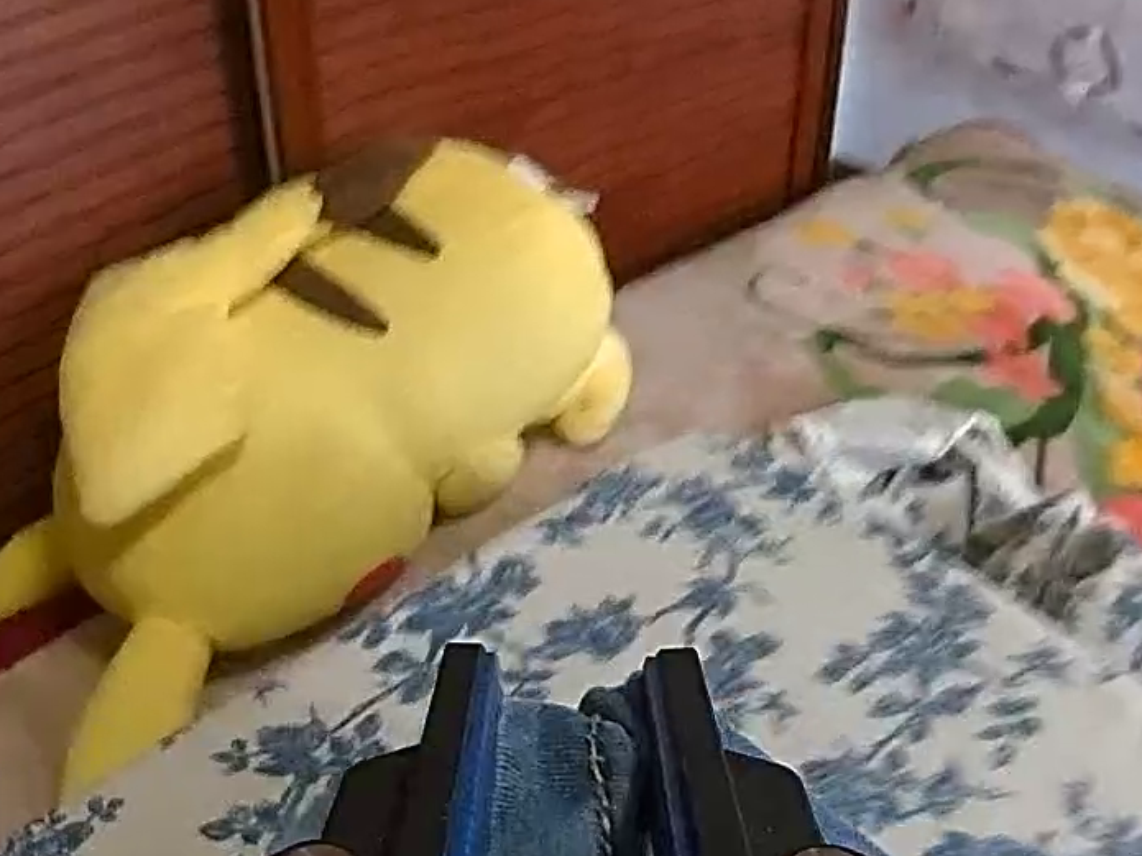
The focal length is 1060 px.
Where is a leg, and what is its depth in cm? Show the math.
Location: (590, 409)
Edges: (569, 442), (627, 350)
Span in pixels = sqrt((627 - 569)^2 + (442 - 350)^2) = 109 px
Real span ≈ 8.1 cm
Depth = focal length * real span / span in pixels = 1060 * 8.1 / 109 = 78.8 cm
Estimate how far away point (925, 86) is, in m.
2.136
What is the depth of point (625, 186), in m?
1.090
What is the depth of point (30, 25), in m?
0.572
